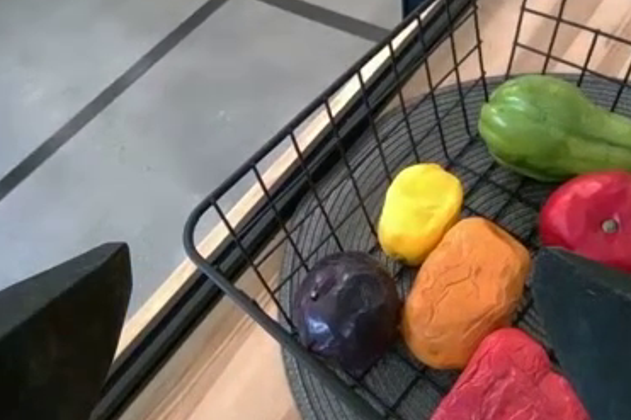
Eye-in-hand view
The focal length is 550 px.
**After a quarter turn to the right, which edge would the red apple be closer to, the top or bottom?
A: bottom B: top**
A

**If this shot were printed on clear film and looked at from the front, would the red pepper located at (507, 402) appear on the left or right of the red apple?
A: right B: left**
B

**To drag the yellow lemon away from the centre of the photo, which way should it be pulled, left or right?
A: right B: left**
A

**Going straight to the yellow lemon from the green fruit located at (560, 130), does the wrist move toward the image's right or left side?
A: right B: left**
B

